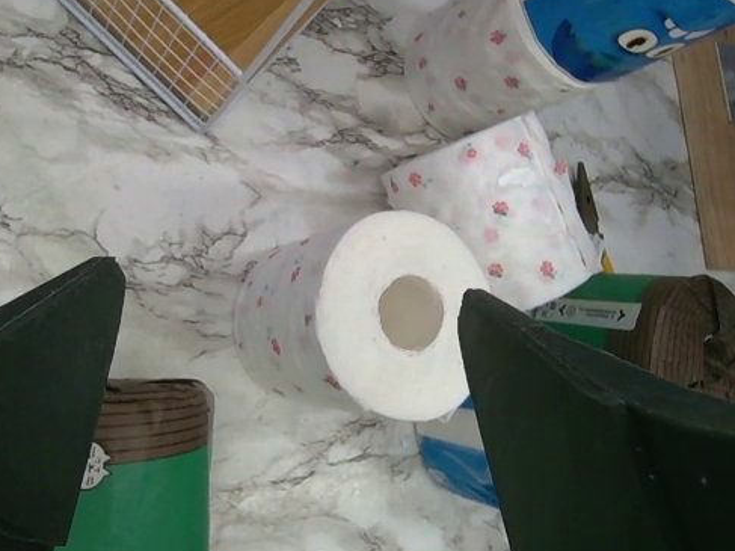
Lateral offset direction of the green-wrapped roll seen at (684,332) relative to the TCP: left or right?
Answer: right
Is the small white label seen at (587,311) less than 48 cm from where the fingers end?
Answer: yes
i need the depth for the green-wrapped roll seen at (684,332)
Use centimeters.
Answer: 38.8 cm
